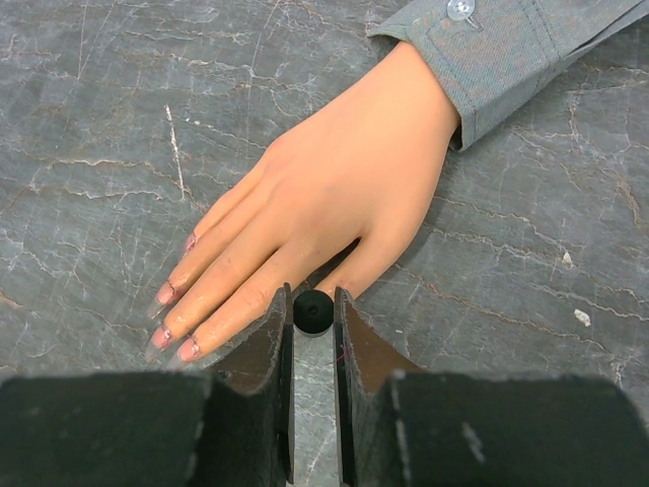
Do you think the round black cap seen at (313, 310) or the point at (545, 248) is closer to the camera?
The round black cap seen at (313, 310).
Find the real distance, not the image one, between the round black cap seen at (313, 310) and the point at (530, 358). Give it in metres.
Around 0.109 m.
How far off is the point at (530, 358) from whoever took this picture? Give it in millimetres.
Around 174 mm.
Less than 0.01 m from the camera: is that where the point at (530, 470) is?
No.
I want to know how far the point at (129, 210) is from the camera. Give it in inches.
Around 9.2 in.
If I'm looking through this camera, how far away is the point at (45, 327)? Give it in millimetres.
Around 224 mm.
